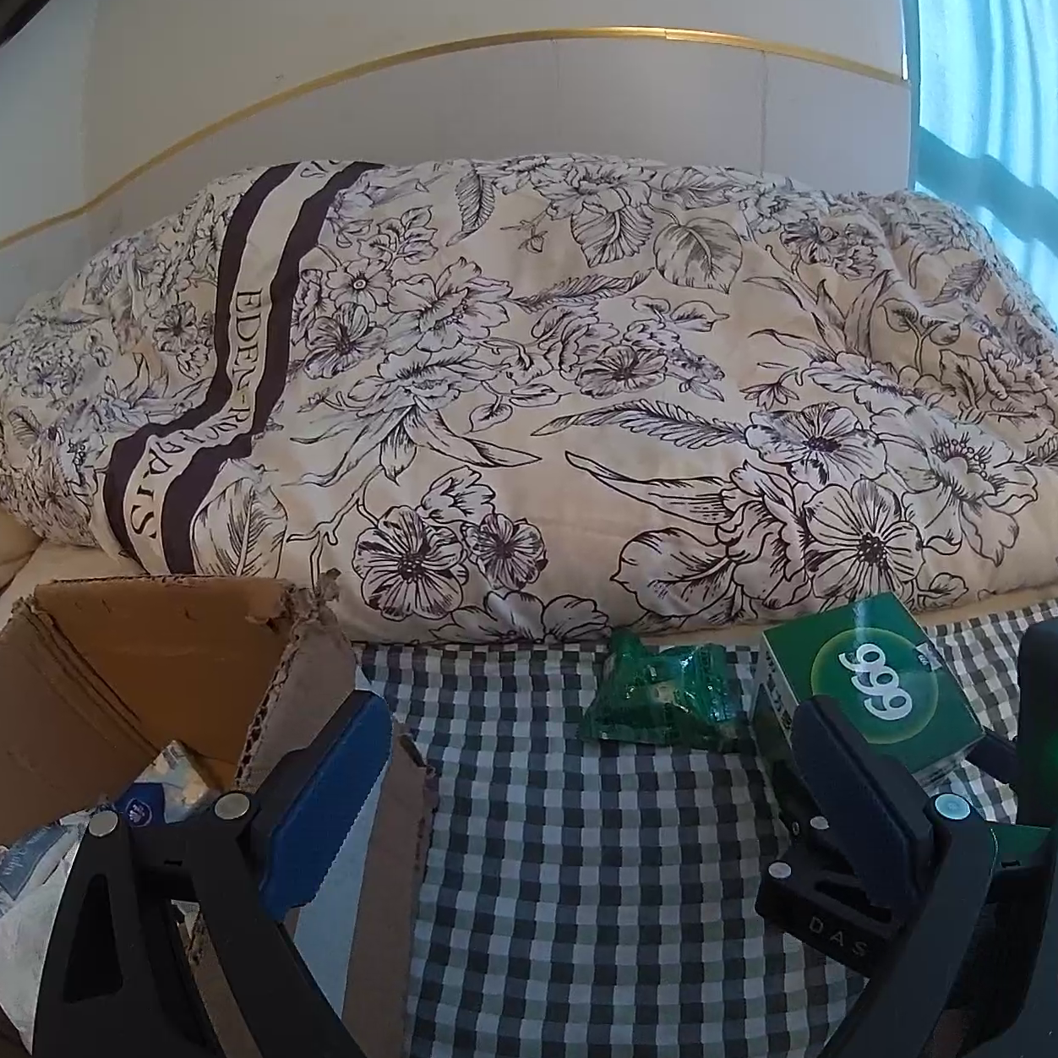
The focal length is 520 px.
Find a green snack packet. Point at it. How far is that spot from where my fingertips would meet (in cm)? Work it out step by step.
Where the fingertips would meet: pixel (588, 689), depth ≈ 13.1 cm
Green snack packet: pixel (678, 696), depth ≈ 26.5 cm
Forward = object depth − fingertip depth = 26.5 − 13.1 = 13.4 cm
Right of the fingertips ≈ 4.7 cm
Down from the fingertips ≈ 4.1 cm
Total distance = √(forward² + right² + down²) = √(13.4² + 4.7² + 4.1²) = 14.8 cm
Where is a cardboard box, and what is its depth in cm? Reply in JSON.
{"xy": [213, 651], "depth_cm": 16.9}
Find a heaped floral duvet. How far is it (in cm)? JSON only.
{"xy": [537, 399], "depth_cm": 36.9}
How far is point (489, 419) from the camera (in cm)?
35.9
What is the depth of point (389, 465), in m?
0.337
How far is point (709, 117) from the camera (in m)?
0.704
